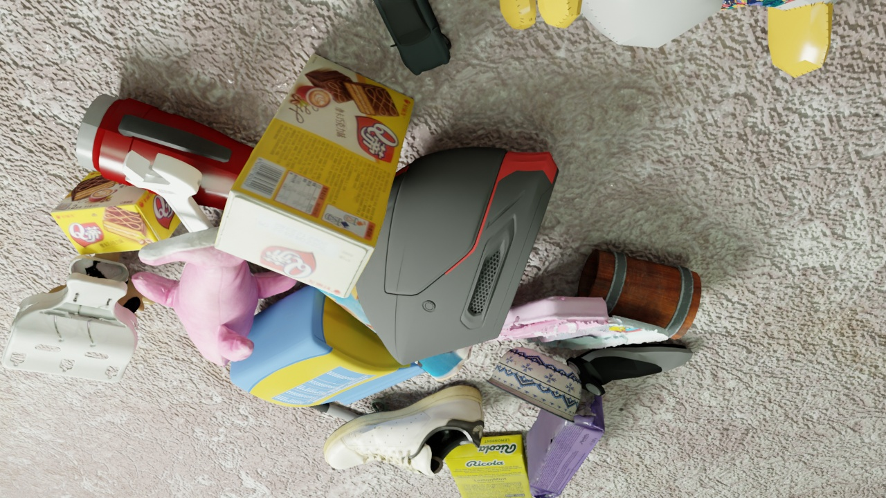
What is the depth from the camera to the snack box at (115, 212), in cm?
69.9
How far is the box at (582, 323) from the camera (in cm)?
71.8
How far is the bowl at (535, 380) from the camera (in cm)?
77.6
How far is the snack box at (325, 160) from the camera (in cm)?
54.2
